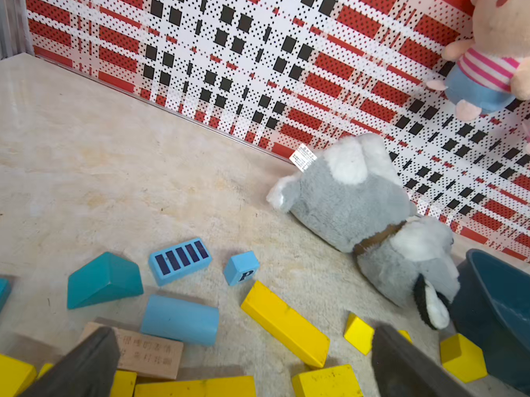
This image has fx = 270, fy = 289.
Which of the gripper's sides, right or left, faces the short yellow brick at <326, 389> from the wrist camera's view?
Right.

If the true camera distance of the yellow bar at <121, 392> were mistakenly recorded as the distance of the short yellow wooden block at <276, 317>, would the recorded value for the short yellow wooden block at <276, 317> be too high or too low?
Too low.

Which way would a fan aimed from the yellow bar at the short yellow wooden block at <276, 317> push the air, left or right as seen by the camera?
Right.

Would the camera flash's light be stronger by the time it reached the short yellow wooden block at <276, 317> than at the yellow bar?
No.

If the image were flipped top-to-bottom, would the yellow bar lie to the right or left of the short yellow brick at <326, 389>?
Left.

